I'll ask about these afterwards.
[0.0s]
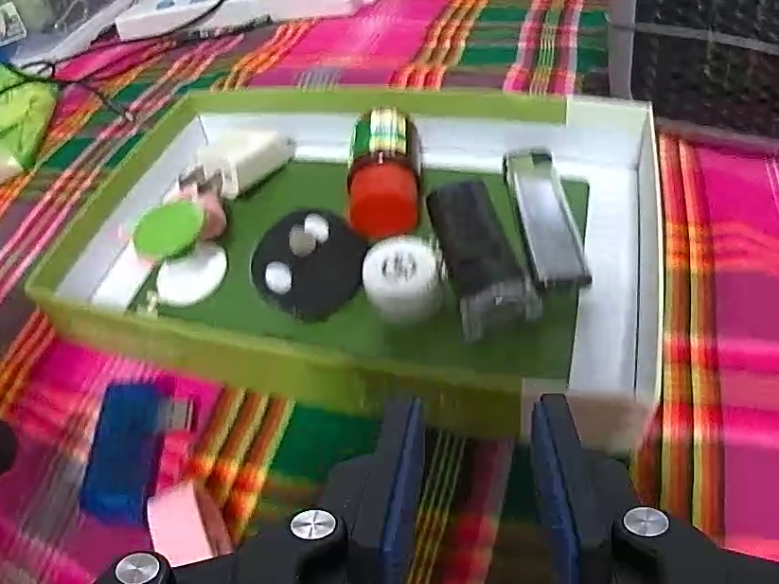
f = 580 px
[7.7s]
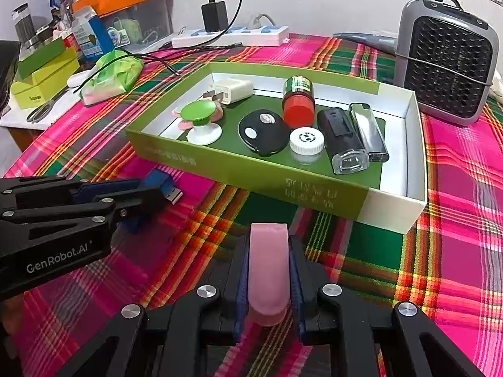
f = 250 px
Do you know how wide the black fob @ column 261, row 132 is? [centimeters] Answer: 4.1 cm
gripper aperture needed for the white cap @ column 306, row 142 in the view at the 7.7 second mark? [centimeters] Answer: 2.6 cm
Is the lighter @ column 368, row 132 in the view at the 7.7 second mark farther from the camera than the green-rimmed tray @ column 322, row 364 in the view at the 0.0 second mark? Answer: yes
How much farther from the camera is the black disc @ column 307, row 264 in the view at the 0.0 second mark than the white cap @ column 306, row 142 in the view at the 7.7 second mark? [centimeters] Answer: 2.7 cm
